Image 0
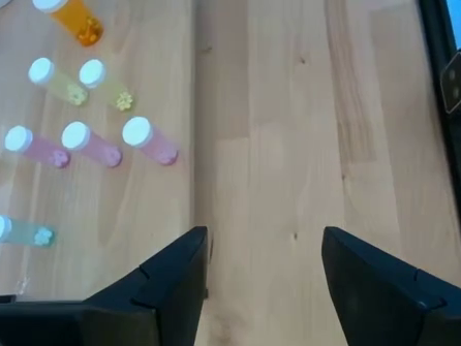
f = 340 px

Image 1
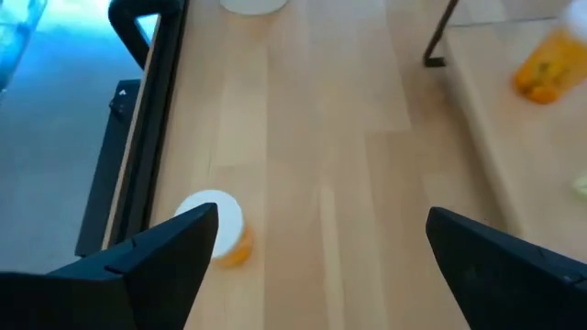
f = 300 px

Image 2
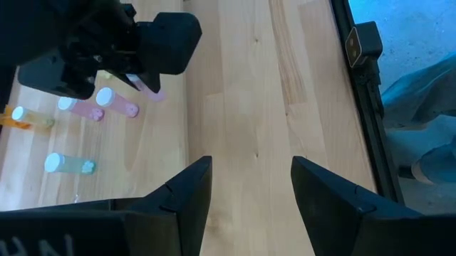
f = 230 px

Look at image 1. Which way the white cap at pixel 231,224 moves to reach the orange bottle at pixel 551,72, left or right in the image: right.
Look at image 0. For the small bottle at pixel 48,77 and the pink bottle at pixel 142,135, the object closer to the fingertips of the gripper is the pink bottle.
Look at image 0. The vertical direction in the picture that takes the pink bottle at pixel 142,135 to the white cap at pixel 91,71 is up.
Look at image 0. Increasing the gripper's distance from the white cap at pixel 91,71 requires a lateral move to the right.
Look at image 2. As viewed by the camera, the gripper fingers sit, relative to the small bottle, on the right.
